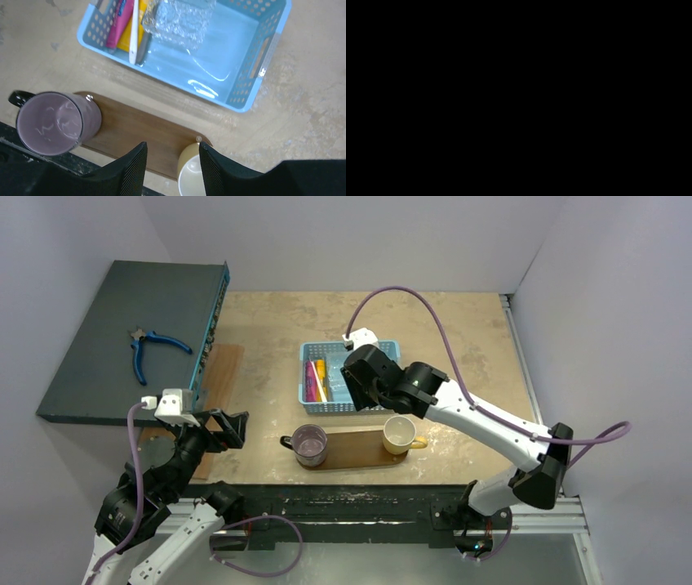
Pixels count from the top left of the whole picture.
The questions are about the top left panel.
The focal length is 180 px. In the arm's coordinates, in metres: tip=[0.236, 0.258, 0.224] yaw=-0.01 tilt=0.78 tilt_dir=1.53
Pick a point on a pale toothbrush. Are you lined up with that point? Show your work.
Pale toothbrush: pixel (134, 33)
Going straight down, the gripper lands at: (171, 123)
Error right in the picture ≈ -0.069 m
Error up in the picture ≈ 0.170 m
Picture right, in the arm's axes = (cos(yaw), sin(yaw)) = (cos(-0.01), sin(-0.01)) = (1.000, -0.010)
Picture up, in the arm's axes = (-sin(yaw), cos(yaw)) = (0.010, 1.000)
Move = error right · picture right + error up · picture up = -0.069 · (1.000, -0.010) + 0.170 · (0.010, 1.000) = (-0.067, 0.171) m
New position = tip + move = (0.236, 0.258) + (-0.067, 0.171) = (0.169, 0.429) m
Length of the move = √((-0.067)² + 0.171²) = 0.184 m
Lined up (within 0.02 m)? 0.184 ≥ 0.02, so no
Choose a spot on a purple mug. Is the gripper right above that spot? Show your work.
Purple mug: pixel (49, 123)
Going straight down, the gripper lands at: (171, 123)
Error right in the picture ≈ -0.203 m
Error up in the picture ≈ 0.006 m
Picture right, in the arm's axes = (cos(yaw), sin(yaw)) = (cos(-0.01), sin(-0.01)) = (1.000, -0.010)
Picture up, in the arm's axes = (-sin(yaw), cos(yaw)) = (0.010, 1.000)
Move = error right · picture right + error up · picture up = -0.203 · (1.000, -0.010) + 0.006 · (0.010, 1.000) = (-0.203, 0.008) m
New position = tip + move = (0.236, 0.258) + (-0.203, 0.008) = (0.033, 0.266) m
Length of the move = √((-0.203)² + 0.008²) = 0.203 m
Lined up (within 0.02 m)? 0.203 ≥ 0.02, so no
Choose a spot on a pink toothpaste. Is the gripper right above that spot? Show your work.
Pink toothpaste: pixel (118, 21)
Going straight down, the gripper lands at: (171, 123)
Error right in the picture ≈ -0.094 m
Error up in the picture ≈ 0.187 m
Picture right, in the arm's axes = (cos(yaw), sin(yaw)) = (cos(-0.01), sin(-0.01)) = (1.000, -0.010)
Picture up, in the arm's axes = (-sin(yaw), cos(yaw)) = (0.010, 1.000)
Move = error right · picture right + error up · picture up = -0.094 · (1.000, -0.010) + 0.187 · (0.010, 1.000) = (-0.092, 0.188) m
New position = tip + move = (0.236, 0.258) + (-0.092, 0.188) = (0.144, 0.446) m
Length of the move = √((-0.092)² + 0.188²) = 0.209 m
Lined up (within 0.02 m)? 0.209 ≥ 0.02, so no
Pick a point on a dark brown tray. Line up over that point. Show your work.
Dark brown tray: pixel (135, 131)
Going straight down, the gripper lands at: (171, 123)
Error right in the picture ≈ -0.068 m
Error up in the picture ≈ -0.013 m
Picture right, in the arm's axes = (cos(yaw), sin(yaw)) = (cos(-0.01), sin(-0.01)) = (1.000, -0.010)
Picture up, in the arm's axes = (-sin(yaw), cos(yaw)) = (0.010, 1.000)
Move = error right · picture right + error up · picture up = -0.068 · (1.000, -0.010) + (-0.013) · (0.010, 1.000) = (-0.068, -0.012) m
New position = tip + move = (0.236, 0.258) + (-0.068, -0.012) = (0.168, 0.246) m
Length of the move = √((-0.068)² + (-0.012)²) = 0.069 m
Lined up already (within 0.02 m)? 0.069 ≥ 0.02, so no
